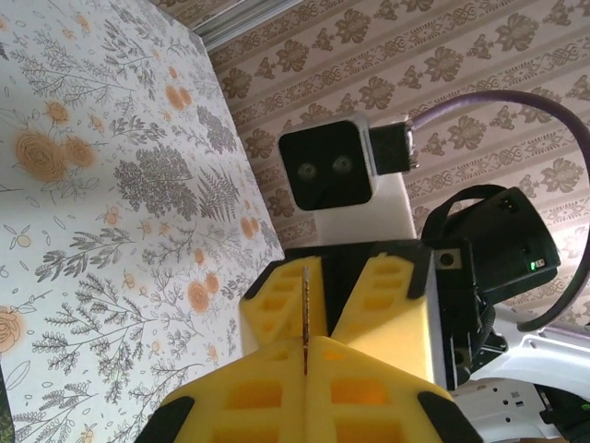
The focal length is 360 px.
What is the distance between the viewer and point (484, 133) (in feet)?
2.302

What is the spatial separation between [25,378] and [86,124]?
0.779 ft

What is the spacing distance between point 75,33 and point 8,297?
11.67 inches

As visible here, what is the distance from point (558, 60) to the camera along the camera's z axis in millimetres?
655

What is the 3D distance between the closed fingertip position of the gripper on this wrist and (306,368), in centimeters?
2.1

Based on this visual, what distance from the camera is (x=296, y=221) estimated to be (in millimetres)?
809

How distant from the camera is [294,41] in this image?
29.58 inches

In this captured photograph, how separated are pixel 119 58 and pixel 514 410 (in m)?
0.633

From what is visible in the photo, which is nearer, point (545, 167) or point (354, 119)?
point (354, 119)

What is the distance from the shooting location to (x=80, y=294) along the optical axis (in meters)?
0.286

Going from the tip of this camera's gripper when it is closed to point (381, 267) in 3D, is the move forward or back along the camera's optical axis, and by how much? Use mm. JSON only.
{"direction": "forward", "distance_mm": 48}

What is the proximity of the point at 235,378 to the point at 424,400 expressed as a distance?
0.035 m

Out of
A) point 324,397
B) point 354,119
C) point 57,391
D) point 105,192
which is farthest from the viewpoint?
point 105,192

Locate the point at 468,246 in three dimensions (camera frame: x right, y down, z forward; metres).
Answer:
(0.078, 0.011, 0.164)

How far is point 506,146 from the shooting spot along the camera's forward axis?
696mm

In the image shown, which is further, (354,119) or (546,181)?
(546,181)

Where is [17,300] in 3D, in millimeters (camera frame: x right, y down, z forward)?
(-190, 53, 241)

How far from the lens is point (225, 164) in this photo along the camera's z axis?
63.9 centimetres

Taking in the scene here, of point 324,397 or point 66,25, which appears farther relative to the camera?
point 66,25

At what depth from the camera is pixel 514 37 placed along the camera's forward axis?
2.172ft

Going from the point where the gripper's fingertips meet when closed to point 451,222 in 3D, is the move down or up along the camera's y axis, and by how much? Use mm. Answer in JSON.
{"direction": "up", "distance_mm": 34}

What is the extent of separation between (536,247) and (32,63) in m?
0.423

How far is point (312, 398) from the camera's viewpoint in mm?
63

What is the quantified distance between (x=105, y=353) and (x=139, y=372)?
40 mm

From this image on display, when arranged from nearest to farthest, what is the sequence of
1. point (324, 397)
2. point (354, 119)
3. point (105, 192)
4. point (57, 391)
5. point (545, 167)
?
point (324, 397) < point (354, 119) < point (57, 391) < point (105, 192) < point (545, 167)

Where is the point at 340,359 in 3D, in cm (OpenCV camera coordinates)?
(0.9, 3.0, 7.7)

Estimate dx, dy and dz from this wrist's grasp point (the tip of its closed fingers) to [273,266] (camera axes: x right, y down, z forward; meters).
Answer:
(-0.013, -0.014, 0.071)
